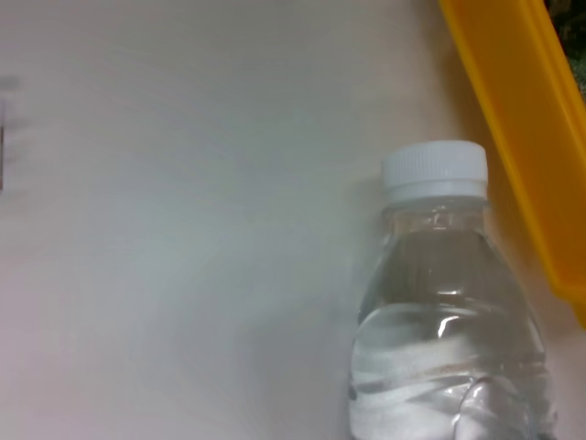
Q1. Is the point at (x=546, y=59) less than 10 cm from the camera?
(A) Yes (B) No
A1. B

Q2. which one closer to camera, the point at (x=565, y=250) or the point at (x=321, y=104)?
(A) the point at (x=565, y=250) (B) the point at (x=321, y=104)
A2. A

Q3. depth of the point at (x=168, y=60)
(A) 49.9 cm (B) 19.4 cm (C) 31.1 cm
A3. B

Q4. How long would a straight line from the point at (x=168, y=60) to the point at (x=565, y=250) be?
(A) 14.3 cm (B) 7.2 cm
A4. A

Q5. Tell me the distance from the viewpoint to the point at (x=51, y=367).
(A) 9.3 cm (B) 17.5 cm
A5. B

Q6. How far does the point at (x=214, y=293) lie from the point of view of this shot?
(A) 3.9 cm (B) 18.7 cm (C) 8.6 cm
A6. B

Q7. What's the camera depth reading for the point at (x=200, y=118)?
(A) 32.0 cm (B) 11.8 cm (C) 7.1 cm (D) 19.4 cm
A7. D

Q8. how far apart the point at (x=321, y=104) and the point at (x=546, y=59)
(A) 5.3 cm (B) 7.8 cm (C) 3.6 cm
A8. B

